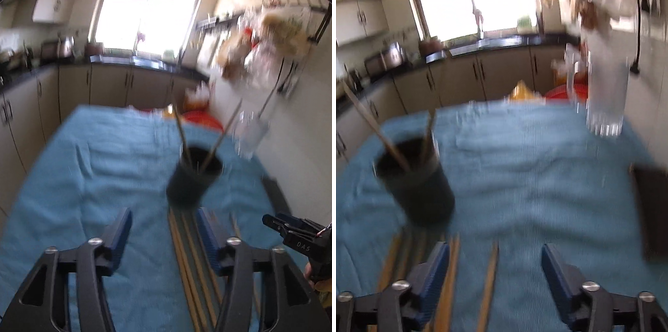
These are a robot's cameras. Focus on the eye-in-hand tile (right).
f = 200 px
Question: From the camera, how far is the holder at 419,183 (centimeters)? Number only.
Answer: 20.5

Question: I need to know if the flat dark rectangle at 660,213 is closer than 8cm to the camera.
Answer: No.

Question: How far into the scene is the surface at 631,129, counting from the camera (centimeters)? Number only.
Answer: 37.4

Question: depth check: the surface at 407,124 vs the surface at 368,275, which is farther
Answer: surface at 407,124

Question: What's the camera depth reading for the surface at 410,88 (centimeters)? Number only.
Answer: 144.4

